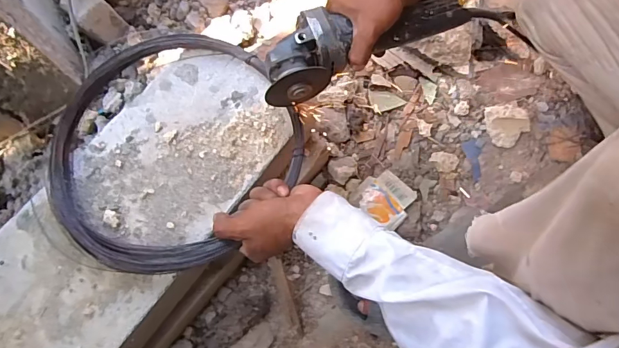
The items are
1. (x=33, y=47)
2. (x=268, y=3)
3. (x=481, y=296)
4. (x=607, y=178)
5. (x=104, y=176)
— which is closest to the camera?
(x=607, y=178)

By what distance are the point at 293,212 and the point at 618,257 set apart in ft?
0.89

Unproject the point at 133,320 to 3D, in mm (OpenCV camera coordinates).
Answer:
(-185, 153, 451)

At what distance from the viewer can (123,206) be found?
488 millimetres

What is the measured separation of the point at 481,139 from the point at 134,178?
516mm

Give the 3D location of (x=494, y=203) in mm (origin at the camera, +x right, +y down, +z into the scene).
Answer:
(287, 46, 632)

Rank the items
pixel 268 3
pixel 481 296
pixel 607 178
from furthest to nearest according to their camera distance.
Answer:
pixel 268 3 → pixel 481 296 → pixel 607 178

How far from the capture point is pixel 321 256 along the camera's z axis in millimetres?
403

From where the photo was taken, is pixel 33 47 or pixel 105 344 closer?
pixel 105 344

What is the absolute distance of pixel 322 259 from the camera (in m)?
0.40

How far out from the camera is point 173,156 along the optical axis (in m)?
0.51

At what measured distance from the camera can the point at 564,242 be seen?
0.815ft

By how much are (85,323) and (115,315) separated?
31 mm

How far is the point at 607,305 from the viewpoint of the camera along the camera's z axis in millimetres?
244

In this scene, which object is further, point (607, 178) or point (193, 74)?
point (193, 74)

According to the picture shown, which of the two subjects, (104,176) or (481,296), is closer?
(481,296)

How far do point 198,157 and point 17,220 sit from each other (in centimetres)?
21.2

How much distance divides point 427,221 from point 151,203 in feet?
1.30

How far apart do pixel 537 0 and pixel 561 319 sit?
1.264 feet

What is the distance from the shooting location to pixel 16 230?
19.05 inches

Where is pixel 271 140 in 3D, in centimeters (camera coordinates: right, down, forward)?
(-4.6, -4.1, 51.2)

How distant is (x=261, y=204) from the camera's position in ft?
1.42

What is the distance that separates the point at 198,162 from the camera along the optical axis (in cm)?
50.5
